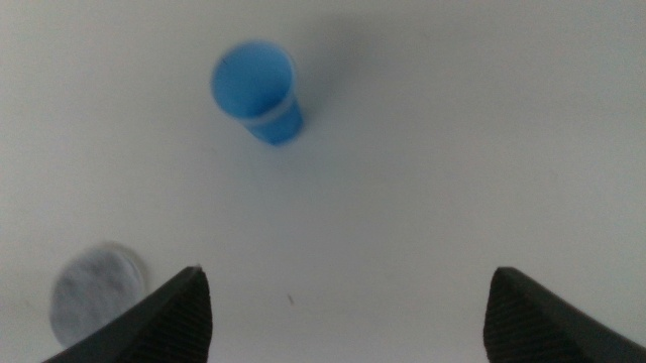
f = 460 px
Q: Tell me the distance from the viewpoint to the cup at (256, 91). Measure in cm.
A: It's 41.1 cm away.
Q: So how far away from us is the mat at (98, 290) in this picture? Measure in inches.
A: That's 15.9 in.
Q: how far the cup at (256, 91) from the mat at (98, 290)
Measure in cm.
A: Roughly 22.5 cm in a straight line.
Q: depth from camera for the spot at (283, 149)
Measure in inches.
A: Maybe 16.5 in.
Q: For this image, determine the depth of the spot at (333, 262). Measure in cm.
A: 38.1 cm from the camera.
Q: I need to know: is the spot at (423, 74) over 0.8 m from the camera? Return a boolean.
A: False
